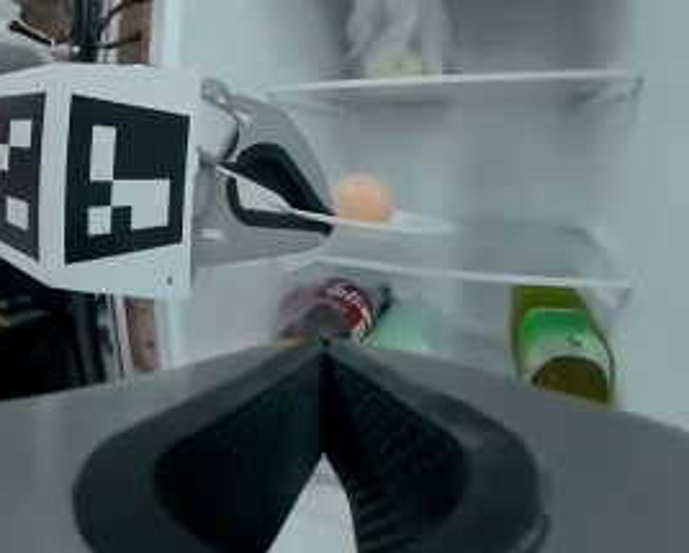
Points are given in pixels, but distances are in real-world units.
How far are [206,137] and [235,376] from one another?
0.332 feet

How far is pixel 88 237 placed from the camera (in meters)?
0.106

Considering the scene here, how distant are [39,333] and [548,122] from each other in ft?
4.613

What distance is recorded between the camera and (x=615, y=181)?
0.393 metres

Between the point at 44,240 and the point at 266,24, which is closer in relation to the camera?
the point at 44,240

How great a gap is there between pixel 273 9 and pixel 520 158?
0.453 meters

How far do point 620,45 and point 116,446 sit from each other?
20.05 inches

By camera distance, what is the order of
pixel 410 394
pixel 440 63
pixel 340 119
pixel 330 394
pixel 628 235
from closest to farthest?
pixel 410 394, pixel 330 394, pixel 628 235, pixel 440 63, pixel 340 119

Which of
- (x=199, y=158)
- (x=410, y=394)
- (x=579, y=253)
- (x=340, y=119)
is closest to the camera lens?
(x=410, y=394)

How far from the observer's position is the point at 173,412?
0.077m

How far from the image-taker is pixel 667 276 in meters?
0.273

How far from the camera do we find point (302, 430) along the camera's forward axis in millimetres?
109

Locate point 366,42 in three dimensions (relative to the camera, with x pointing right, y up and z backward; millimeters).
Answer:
(32, 326, -478)

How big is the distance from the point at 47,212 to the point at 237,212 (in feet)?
0.369

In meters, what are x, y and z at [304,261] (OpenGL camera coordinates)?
(-0.057, 0.021, -0.563)

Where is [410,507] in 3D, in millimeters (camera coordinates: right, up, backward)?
(15, -54, -88)

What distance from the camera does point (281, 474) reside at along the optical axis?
0.341ft

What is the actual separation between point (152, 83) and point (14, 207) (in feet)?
0.202

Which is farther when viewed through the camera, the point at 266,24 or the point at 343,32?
the point at 343,32

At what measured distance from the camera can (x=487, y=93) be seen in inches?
22.74

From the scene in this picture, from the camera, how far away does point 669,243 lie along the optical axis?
265 millimetres

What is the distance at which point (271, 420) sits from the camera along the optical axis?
0.095 meters

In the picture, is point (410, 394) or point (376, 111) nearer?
point (410, 394)
